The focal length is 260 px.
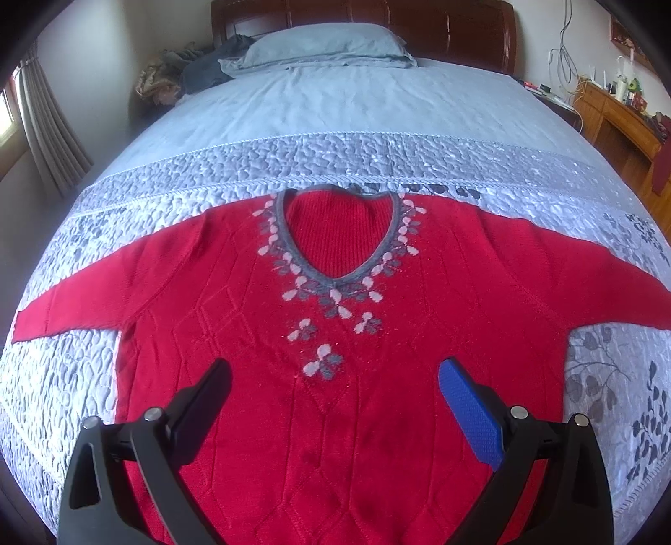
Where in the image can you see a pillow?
(327, 46)

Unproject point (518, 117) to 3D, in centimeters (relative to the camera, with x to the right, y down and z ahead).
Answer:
(52.3, -47.9, 47.4)

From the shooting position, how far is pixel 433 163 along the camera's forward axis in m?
0.357

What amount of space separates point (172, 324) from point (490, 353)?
0.299m

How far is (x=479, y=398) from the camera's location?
7.8 cm

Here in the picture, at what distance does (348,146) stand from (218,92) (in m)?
0.758

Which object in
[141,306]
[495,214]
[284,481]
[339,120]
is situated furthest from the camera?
[339,120]

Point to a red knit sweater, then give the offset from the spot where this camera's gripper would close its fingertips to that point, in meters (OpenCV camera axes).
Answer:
(336, 419), offset (0.001, 0.063, 0.038)

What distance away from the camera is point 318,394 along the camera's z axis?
18.1 centimetres

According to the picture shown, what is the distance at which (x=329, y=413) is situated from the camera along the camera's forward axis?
0.563 feet

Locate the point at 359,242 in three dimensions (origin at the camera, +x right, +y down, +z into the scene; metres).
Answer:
(0.027, -0.046, 0.277)

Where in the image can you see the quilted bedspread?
(63, 398)

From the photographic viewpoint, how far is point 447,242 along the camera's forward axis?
0.259m

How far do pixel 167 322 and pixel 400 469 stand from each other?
24.9 centimetres

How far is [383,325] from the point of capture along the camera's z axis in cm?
21.5

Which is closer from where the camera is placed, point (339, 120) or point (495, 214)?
point (495, 214)

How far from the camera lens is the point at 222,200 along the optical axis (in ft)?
1.099

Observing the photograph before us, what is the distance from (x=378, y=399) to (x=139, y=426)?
0.159 metres

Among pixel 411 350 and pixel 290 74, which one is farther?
pixel 290 74

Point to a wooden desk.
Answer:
(621, 122)

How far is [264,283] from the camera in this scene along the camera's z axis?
0.817 ft
